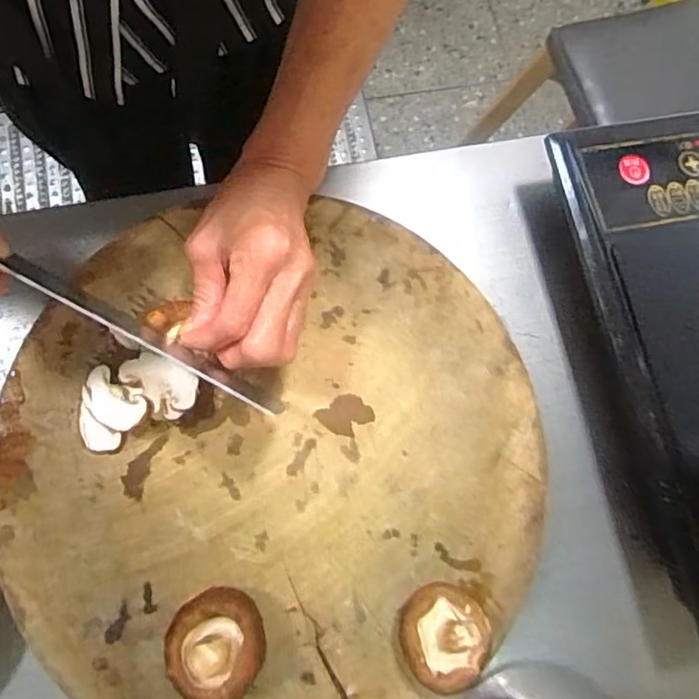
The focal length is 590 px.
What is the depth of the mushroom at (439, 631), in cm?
34.5
